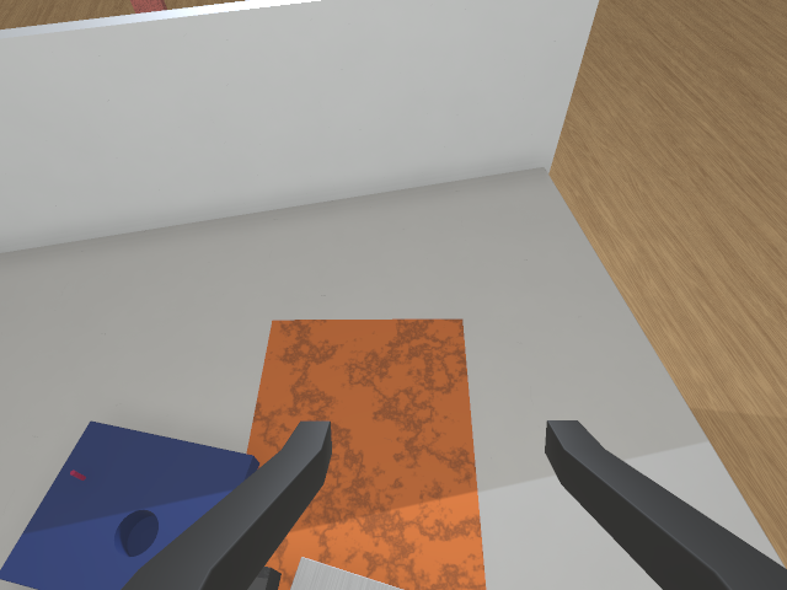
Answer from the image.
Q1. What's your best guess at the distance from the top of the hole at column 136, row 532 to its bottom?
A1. 0.9 inches

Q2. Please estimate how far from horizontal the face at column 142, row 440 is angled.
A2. 0°

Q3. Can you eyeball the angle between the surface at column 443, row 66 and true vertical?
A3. 0°

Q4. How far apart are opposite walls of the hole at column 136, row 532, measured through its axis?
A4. 1.5 inches

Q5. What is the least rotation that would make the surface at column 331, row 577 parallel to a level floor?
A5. 0°

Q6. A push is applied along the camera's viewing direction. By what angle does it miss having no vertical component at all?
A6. 54°

